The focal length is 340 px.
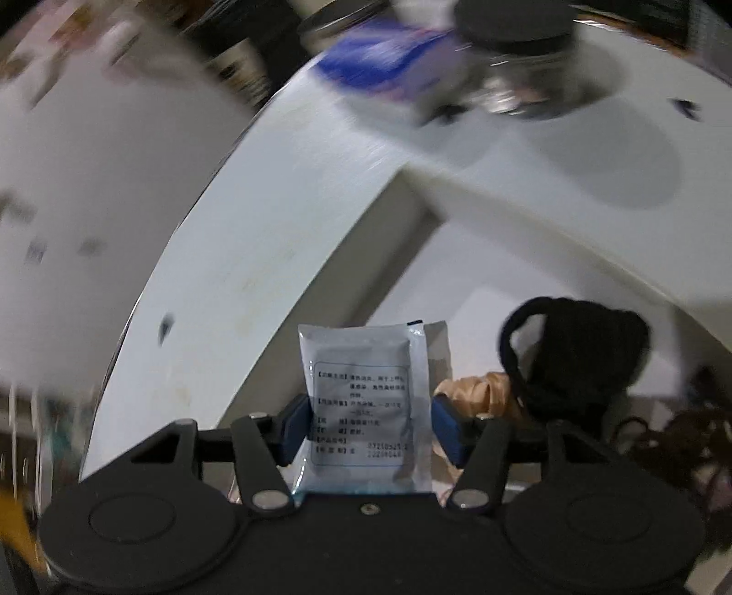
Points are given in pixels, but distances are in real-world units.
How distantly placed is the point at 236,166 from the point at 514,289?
322 millimetres

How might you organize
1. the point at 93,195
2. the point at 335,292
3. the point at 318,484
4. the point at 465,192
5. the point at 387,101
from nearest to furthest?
the point at 318,484, the point at 465,192, the point at 335,292, the point at 387,101, the point at 93,195

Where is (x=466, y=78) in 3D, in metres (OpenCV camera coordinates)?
(0.078, -0.198, 0.223)

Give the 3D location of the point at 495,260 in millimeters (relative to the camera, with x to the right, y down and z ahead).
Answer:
(72, -33, 188)

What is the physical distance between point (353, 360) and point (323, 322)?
5.6 cm

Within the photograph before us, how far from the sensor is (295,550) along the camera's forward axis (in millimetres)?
48

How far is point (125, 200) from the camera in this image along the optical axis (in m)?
0.727

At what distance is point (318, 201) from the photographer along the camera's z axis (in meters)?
0.264

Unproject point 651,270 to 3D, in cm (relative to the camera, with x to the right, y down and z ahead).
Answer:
(16.0, -2.7, 14.5)

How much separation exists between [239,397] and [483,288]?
6.10 inches

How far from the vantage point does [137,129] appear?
0.641 metres

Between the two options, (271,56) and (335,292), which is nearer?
(335,292)

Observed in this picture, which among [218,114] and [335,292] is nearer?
[335,292]

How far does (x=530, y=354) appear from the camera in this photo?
0.161 m

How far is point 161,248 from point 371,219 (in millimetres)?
971

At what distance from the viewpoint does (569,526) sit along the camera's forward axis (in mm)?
48

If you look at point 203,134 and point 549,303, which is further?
point 203,134

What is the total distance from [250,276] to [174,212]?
813 millimetres

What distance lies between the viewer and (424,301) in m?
0.200

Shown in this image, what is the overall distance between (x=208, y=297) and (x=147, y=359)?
12.5cm

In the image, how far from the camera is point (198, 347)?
0.285 m

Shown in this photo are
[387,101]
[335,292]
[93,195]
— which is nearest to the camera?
[335,292]

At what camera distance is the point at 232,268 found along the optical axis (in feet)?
0.949
